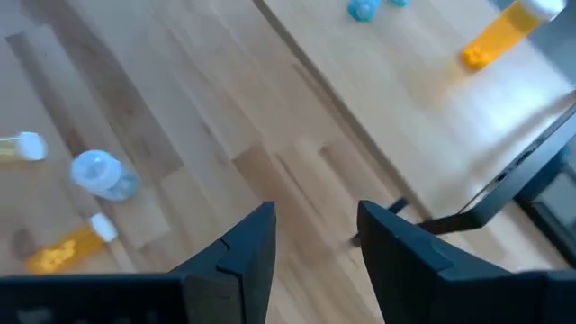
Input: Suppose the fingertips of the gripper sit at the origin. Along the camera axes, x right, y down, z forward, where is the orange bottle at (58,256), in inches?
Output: (-8.7, 2.6, 5.8)
